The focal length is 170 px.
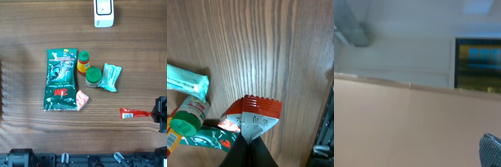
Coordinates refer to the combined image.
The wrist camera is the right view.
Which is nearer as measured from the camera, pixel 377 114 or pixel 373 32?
pixel 377 114

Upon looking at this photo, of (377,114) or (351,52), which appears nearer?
(377,114)

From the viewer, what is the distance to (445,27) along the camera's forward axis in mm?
2609

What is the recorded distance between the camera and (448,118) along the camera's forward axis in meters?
0.808

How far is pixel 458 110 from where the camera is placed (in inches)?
32.21

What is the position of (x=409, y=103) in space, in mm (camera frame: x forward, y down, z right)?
(824, 98, -40)

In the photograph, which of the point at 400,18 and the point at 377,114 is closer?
the point at 377,114

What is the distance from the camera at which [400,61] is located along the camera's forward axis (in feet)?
8.366

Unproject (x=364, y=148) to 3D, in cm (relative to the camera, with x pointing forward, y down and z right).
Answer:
(75.7, 29.9, -24.4)

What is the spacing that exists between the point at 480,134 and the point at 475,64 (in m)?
1.880

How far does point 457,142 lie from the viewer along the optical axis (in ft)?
2.551

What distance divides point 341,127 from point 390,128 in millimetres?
240

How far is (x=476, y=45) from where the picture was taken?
260.6 cm

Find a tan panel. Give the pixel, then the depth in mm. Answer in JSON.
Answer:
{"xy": [405, 126], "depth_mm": 793}

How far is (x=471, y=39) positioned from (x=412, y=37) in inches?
33.87

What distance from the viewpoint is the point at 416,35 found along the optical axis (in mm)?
2673

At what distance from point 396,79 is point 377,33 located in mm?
852

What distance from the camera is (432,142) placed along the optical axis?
2.539ft
